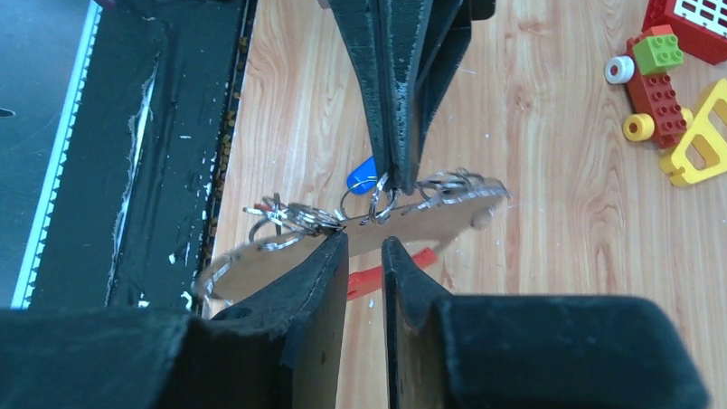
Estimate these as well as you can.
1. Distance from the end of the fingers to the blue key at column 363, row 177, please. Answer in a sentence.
Distance from the claw tips to the blue key at column 363, row 177 is estimated at 20.3 centimeters.
